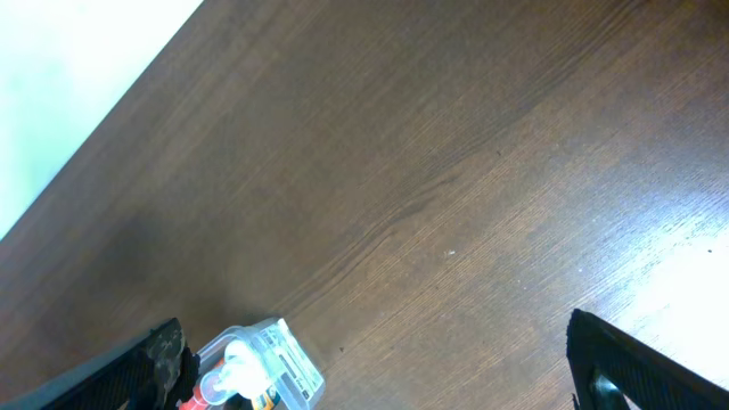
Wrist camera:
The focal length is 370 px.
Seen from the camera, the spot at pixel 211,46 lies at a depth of 50.9cm.
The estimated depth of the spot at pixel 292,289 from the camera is 46.8cm.
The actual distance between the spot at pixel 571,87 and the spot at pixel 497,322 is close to 27.0cm.
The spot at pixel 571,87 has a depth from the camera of 39.8cm.
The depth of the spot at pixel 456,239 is 42.2cm.
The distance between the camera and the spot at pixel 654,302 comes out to 37.3cm.
